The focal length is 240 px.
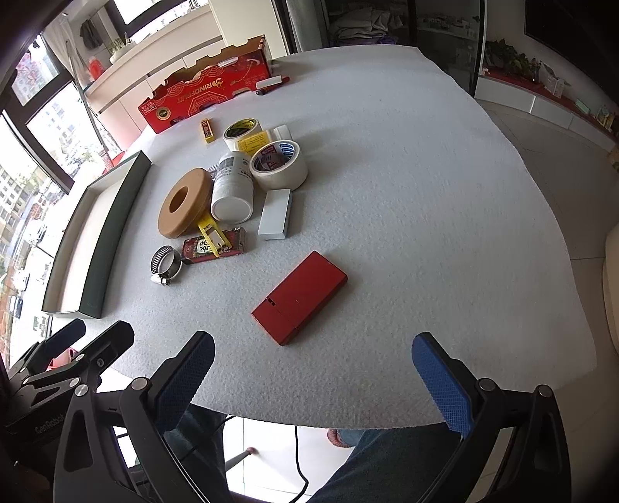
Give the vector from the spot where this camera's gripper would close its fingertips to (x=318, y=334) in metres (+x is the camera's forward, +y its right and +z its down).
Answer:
(0.034, 0.003, 0.012)

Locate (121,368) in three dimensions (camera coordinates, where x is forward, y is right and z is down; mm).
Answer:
(175, -204, 111)

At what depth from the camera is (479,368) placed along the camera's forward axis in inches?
4.98

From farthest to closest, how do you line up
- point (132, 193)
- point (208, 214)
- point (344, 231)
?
point (132, 193) > point (208, 214) > point (344, 231)

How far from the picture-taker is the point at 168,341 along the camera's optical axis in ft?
0.592

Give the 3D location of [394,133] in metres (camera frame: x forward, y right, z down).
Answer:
(0.241, 0.097, -0.156)

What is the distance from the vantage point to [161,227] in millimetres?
220

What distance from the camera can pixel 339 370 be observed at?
0.148m

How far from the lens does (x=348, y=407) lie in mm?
134

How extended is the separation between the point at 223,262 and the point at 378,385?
6.39 inches

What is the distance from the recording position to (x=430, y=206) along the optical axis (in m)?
0.190

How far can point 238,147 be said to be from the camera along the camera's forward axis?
226 millimetres

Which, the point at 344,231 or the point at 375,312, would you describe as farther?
the point at 344,231

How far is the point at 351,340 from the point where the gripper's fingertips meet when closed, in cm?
4.0

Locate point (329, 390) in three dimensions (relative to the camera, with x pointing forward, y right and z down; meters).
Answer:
(0.142, 0.012, 0.083)

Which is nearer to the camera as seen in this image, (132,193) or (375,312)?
(375,312)

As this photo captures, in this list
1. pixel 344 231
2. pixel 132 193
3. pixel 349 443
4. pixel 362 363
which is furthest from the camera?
pixel 349 443

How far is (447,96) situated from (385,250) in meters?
0.326

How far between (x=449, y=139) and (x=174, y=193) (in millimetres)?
332

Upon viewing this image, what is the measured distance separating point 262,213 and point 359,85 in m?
0.296

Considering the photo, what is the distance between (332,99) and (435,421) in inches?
15.88

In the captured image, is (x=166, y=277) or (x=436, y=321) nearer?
(x=436, y=321)

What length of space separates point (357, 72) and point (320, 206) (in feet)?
1.152

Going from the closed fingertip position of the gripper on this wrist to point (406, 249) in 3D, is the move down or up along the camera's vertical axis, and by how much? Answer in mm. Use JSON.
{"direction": "up", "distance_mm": 48}

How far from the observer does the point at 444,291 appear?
0.157m

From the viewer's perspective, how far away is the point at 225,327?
17.8 centimetres

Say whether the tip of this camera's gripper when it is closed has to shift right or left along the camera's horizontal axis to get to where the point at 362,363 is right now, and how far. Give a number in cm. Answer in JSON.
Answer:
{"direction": "right", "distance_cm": 3.2}
